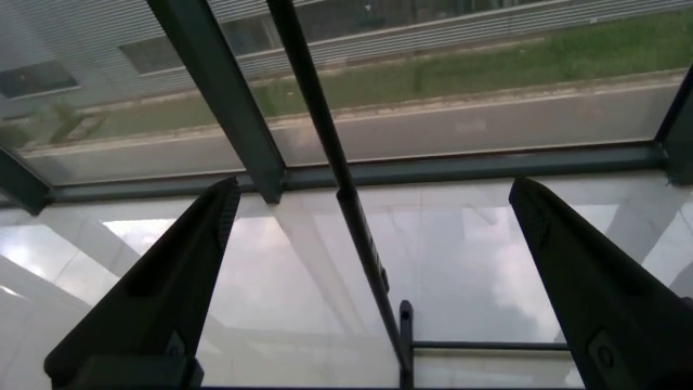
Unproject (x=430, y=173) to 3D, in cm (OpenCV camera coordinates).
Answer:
(27.8, -6.5, 116.7)

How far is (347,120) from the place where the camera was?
1140 millimetres

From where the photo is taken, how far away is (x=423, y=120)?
1117 millimetres

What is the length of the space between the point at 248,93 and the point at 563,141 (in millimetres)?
990

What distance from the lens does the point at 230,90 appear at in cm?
99.9

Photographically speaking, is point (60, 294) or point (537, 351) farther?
point (60, 294)

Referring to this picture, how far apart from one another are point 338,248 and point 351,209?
0.72 m

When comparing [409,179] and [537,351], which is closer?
[537,351]

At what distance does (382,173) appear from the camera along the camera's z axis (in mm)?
1202

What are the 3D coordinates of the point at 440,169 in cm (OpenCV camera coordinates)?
(30.9, -7.9, 116.4)

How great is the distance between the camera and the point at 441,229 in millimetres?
1077

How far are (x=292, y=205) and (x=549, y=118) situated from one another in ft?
2.82

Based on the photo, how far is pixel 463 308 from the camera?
918 mm

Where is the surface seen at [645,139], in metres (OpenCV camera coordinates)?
(0.916, -0.166, 1.081)

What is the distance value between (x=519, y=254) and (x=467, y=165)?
1.063ft

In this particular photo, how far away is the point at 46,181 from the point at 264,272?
3.756ft

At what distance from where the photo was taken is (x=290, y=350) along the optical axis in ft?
3.04

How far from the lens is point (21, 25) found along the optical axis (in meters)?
1.01

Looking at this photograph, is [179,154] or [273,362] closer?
[273,362]

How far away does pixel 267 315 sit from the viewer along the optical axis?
99.8 cm

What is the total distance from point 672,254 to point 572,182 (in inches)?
11.65
